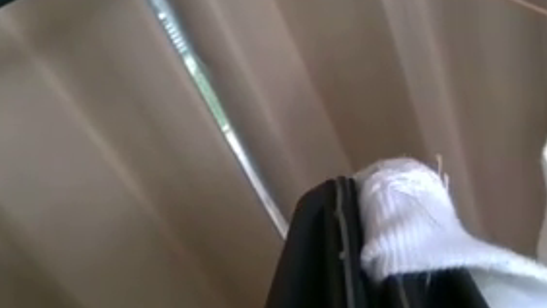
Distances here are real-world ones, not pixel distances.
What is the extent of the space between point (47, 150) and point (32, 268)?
5.40 inches

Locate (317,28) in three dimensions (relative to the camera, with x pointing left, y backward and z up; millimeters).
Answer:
(-47, -683, 131)

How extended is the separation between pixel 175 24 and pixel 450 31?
330 millimetres

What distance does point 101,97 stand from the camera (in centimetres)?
65.4

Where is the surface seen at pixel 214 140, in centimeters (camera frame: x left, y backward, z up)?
(6.3, -68.6, 1.3)

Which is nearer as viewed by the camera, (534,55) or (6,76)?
(6,76)

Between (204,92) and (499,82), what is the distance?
0.377 meters

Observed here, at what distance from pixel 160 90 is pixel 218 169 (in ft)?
0.378

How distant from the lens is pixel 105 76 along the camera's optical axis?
63.9 centimetres

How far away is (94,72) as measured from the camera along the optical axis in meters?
0.635

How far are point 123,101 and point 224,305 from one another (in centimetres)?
36.3

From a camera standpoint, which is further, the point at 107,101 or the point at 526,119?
the point at 526,119

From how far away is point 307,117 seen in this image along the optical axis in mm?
727

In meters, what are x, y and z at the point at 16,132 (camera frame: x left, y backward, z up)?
(0.242, -0.617, 0.019)

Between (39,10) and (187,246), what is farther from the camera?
(187,246)

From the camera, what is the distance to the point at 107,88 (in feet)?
2.124

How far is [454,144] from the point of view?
85.7cm

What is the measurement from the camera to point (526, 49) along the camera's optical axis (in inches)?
29.45

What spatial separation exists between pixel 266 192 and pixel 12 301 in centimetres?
30.4

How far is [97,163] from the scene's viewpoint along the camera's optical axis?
69.4cm

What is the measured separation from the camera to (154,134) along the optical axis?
68.9cm
